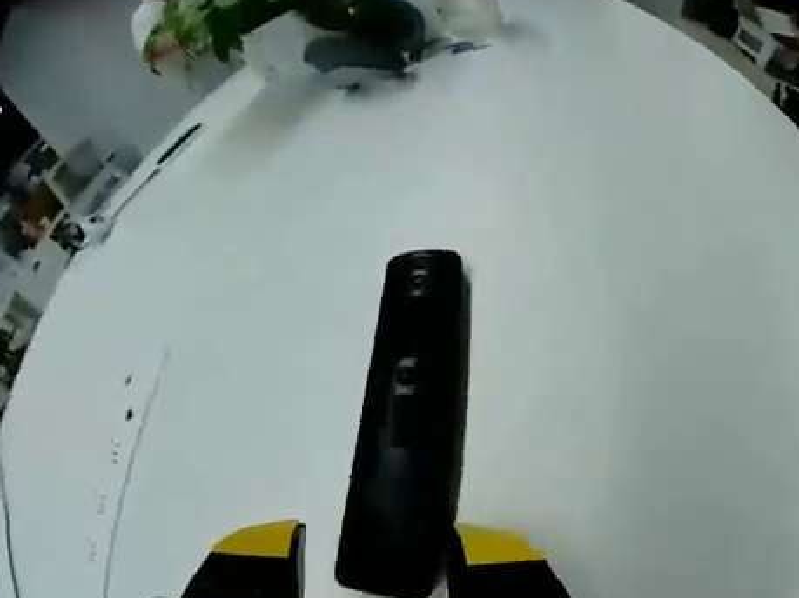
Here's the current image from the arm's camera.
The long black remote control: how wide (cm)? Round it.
Roughly 4cm
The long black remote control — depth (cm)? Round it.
Roughly 12cm
